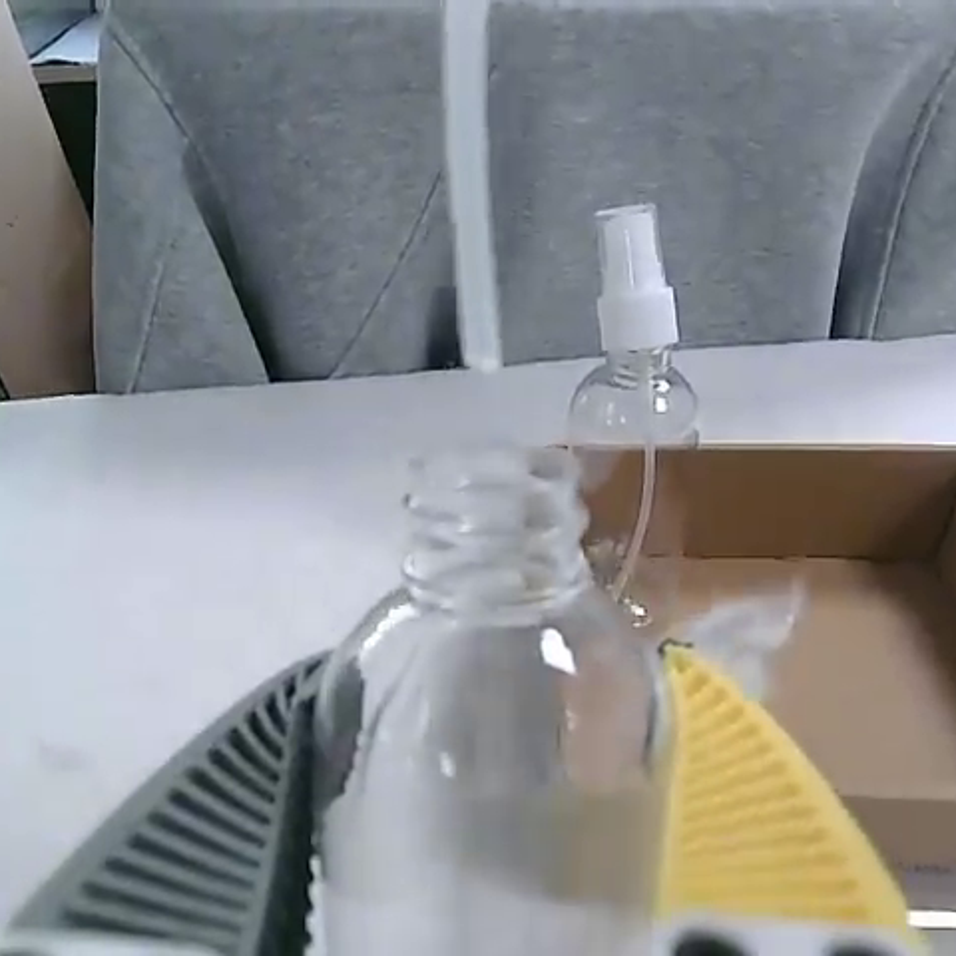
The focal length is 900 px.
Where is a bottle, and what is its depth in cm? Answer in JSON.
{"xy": [636, 403], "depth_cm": 28.5}
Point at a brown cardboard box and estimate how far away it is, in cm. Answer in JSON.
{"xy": [937, 666], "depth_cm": 31.1}
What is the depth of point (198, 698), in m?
0.310
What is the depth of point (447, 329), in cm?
50.3
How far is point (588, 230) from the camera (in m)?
0.461
